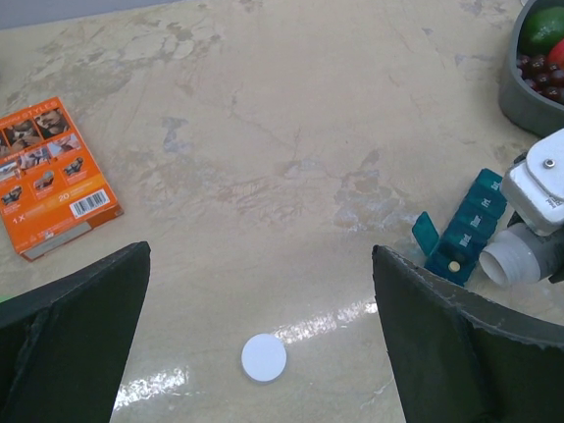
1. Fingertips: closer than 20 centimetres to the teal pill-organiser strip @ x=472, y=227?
no
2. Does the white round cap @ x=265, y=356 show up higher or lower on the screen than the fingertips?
The white round cap @ x=265, y=356 is lower in the picture.
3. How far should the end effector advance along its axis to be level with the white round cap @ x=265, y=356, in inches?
1.2 inches from the fingertips.
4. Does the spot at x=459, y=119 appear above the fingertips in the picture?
Yes.
